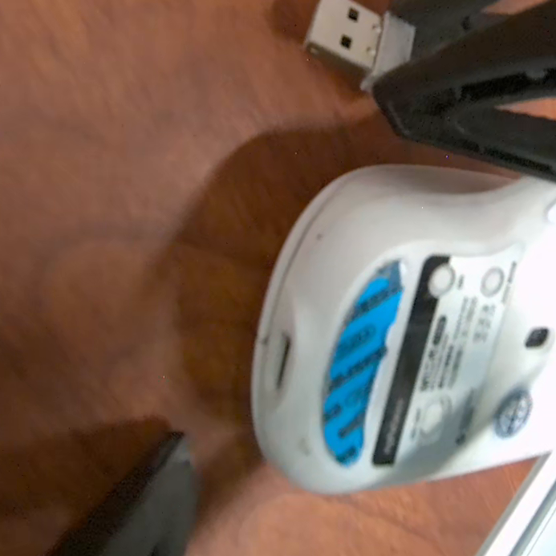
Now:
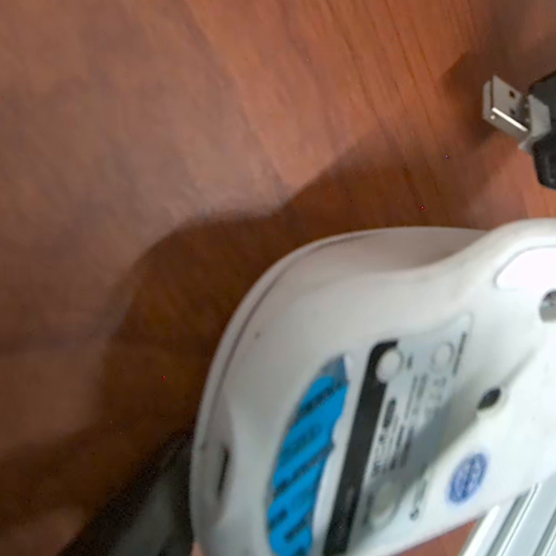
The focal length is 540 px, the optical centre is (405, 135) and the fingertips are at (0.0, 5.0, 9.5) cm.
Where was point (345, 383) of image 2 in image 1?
[399, 289]
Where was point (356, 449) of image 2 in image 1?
[407, 359]
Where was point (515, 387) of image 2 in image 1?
out of view
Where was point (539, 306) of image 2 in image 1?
out of view
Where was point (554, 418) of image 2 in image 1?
out of view
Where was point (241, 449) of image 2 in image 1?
[301, 338]
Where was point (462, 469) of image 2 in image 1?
[508, 404]
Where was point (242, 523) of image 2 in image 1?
[300, 410]
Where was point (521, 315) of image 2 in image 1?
out of view
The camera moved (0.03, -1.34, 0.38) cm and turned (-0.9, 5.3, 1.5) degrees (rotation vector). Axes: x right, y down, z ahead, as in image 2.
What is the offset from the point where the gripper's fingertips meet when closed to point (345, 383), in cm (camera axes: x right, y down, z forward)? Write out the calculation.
Match in image 1: (399, 289)
Lens distortion: small
With the camera's turn undone = (399, 289) rotated by (0.9, -5.3, -1.5) degrees = (353, 281)
Parallax in y = 281 - 383 = -102 px
Pixels from centre = 281 - 135 = 146 px
Depth = (focal length * move down - pixels from centre * move ahead) / parallax = (540 * (-1.34) - 146 * 0.38) / (-102) = (-723.6 - 55.48) / (-102) = -779.08 / (-102) = 7.6 cm
Right of the camera ≈ -0.8 cm
Down from the camera ≈ 3.3 cm
Offset = (right, down, depth) - fingertips = (-0.8, 3.3, 7.6) - (0.0, 5.0, 9.5) = (-0.8, -1.7, -1.9) cm
Between the fingers? no
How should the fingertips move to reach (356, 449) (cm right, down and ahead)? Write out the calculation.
Match in image 1: (407, 359)
Lens distortion: small
With the camera's turn undone = (407, 359) rotated by (0.9, -5.3, -1.5) degrees = (363, 350)
Parallax in y = 350 - 449 = -99 px
Pixels from centre = 350 - 135 = 215 px
Depth = (focal length * move down - pixels from centre * move ahead) / parallax = (540 * (-1.34) - 215 * 0.38) / (-99) = (-723.6 - 81.7) / (-99) = -805.3 / (-99) = 8.1 cm
Right of the camera ≈ -0.7 cm
Down from the camera ≈ 4.4 cm
Offset = (right, down, depth) - fingertips = (-0.7, 4.4, 8.1) - (0.0, 5.0, 9.5) = (-0.7, -0.6, -1.4) cm
Between the fingers? maybe
